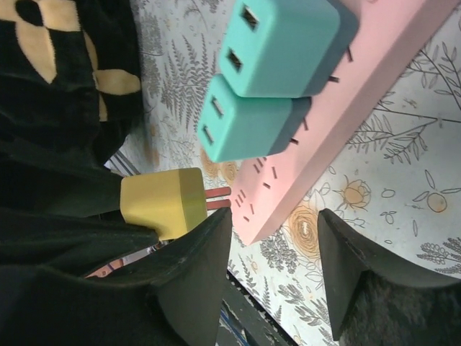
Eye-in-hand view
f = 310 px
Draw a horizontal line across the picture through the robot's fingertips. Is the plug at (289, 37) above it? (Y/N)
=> Y.
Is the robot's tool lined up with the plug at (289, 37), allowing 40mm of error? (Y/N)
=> N
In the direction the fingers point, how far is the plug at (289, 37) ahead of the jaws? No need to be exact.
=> Approx. 3cm.
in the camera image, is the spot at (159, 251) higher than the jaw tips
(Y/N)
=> N.
